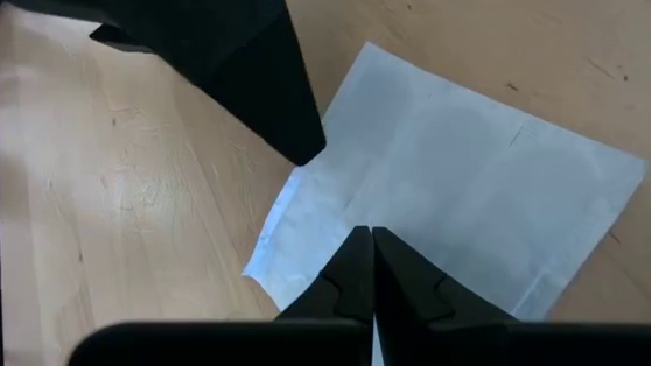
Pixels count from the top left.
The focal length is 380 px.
Operator: I'm wondering how far the sachet seen at x=468, y=171 is from point x=446, y=262. (Unit: centimetres)
Robot: 2.6 cm
Operator: Which is nearer in depth, the sachet seen at x=468, y=171 or point x=407, y=298?
Robot: point x=407, y=298
Operator: Distance of point x=392, y=92 relative to point x=581, y=287? (Unit: centimetres)
Robot: 7.5 cm
Operator: How distant is point x=593, y=7 from point x=259, y=238? (Unit: centimetres)
Robot: 12.2 cm
Operator: Depth-wise, point x=259, y=238 or point x=614, y=145: which comes first?
Robot: point x=614, y=145
Operator: How far apart, point to point, are point x=407, y=298 and point x=614, y=145? (Unit: centimetres)
Robot: 6.3 cm
Operator: depth from camera for point x=446, y=262
(Unit: centimetres)
Robot: 10.1 cm
Operator: How much farther than point x=581, y=287 is point x=392, y=92 from the camera? (Unit: centimetres)
Robot: 3.8 cm
